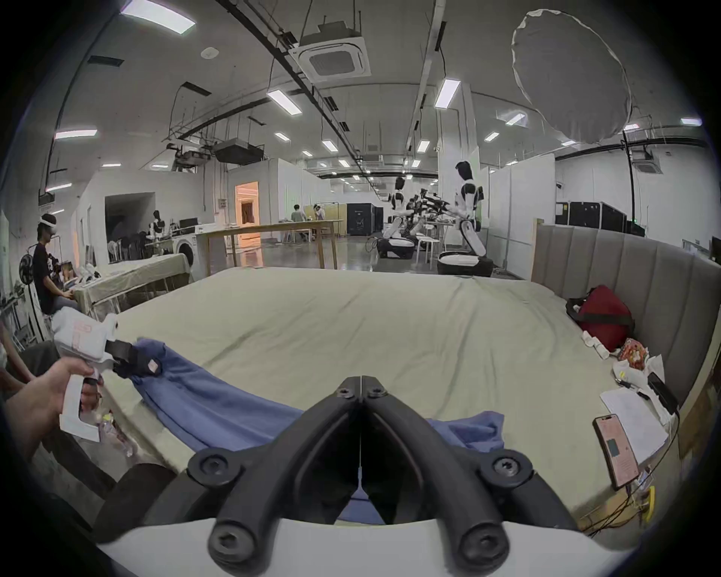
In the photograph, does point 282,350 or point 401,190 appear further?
point 401,190

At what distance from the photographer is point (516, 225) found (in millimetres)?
2557

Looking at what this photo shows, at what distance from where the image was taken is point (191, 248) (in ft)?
7.17

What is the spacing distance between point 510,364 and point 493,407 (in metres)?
0.15

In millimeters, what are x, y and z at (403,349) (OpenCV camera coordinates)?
(97, 140, 467)

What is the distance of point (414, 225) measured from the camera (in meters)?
5.00

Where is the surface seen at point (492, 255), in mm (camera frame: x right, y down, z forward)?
(2395, -601, 3370)

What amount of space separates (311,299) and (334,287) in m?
0.16

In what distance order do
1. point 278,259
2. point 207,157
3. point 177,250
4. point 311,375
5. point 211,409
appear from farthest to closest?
point 207,157 → point 278,259 → point 177,250 → point 311,375 → point 211,409

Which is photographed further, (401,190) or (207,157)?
(207,157)

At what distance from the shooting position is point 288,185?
6875mm

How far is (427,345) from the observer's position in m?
0.48

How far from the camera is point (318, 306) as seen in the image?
0.72 meters

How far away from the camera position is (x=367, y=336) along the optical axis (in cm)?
52.8

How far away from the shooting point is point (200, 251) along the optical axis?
220.9 cm

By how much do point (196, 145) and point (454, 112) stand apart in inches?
320.38

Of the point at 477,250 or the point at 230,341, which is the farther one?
the point at 477,250

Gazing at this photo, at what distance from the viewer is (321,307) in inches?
28.00

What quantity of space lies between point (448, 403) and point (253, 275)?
1177 millimetres

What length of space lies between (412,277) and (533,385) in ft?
2.71

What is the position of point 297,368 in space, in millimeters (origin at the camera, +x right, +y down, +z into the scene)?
(-127, 162, 402)

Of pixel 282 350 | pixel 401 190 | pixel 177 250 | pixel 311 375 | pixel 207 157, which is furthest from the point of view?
pixel 207 157

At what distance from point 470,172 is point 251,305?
2731mm
